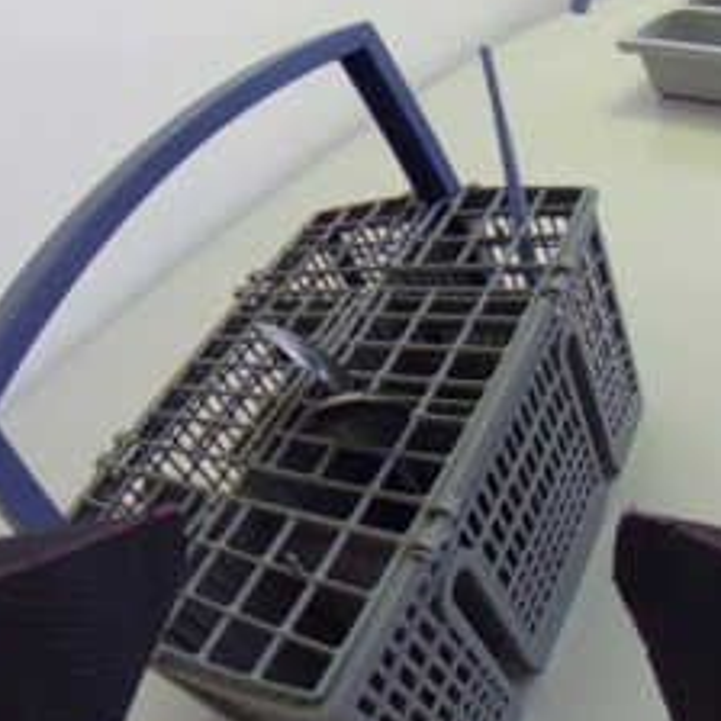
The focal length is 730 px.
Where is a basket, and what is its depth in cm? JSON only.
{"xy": [384, 555], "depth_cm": 18.5}
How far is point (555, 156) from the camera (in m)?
0.560
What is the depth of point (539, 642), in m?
0.252
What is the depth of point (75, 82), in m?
0.596
